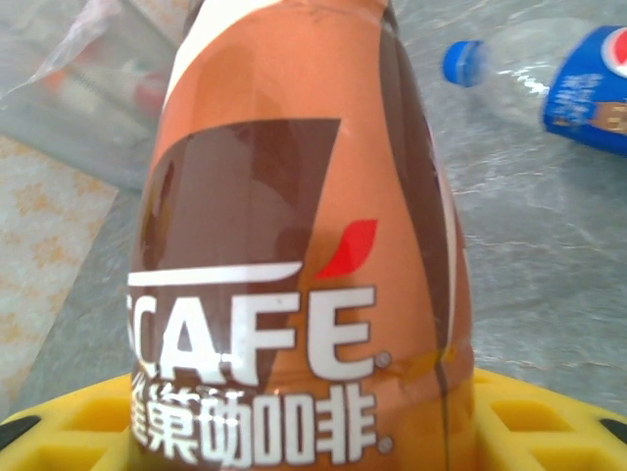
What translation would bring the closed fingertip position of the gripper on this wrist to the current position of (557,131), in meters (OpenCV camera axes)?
(0.137, -0.092, 0.124)

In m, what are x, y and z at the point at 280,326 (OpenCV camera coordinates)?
(-0.005, 0.012, 0.048)

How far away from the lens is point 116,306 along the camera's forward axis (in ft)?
1.632

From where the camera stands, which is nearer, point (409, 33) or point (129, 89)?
point (409, 33)

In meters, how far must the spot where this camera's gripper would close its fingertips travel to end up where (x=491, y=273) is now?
0.176

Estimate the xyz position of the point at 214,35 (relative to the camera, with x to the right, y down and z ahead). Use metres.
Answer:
(-0.015, -0.028, 0.054)

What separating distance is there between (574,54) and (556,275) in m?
0.119

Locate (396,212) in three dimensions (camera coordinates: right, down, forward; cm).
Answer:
(1.1, -0.3, 5.5)

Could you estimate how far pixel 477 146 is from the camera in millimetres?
278

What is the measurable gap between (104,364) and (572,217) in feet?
1.621

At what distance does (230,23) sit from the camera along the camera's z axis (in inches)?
2.09

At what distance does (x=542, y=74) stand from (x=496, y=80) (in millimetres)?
36

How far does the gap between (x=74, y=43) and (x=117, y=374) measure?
0.355 meters

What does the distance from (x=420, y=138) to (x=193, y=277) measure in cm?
4.0

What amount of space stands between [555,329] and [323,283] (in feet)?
0.659

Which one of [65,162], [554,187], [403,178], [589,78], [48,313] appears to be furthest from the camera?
[48,313]

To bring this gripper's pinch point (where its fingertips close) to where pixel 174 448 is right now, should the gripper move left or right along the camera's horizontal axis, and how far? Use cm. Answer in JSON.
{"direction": "left", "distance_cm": 1.7}

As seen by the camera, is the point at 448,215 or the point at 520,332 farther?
the point at 520,332

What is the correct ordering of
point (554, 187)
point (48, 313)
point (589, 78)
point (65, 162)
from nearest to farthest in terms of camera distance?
point (589, 78)
point (554, 187)
point (65, 162)
point (48, 313)

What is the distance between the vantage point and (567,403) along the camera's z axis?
0.224ft

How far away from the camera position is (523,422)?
7.1 centimetres

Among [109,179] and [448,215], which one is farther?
[109,179]

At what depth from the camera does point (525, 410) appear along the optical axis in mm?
70

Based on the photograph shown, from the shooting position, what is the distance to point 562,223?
0.221 meters

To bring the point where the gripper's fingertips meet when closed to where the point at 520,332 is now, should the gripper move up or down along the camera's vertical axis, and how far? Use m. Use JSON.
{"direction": "down", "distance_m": 0.020}

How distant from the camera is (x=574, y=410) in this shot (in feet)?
0.217

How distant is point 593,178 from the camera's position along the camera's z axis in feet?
0.728
